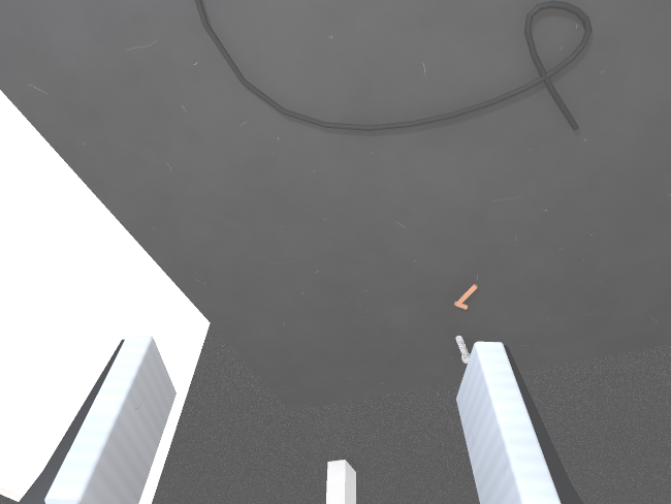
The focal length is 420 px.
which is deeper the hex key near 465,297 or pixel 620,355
pixel 620,355

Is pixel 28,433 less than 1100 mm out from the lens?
yes

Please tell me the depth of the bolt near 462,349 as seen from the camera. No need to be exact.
506 mm

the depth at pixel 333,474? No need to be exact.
2590 mm

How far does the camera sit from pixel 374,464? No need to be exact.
2669 mm

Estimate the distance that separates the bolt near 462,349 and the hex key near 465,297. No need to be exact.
85 mm

